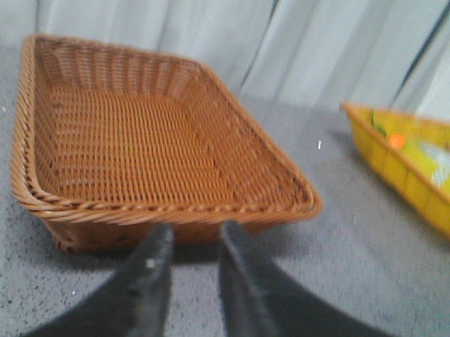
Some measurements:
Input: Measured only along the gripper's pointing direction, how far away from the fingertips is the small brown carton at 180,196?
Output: The camera can't see the small brown carton from here.
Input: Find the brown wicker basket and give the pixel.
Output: 163,141
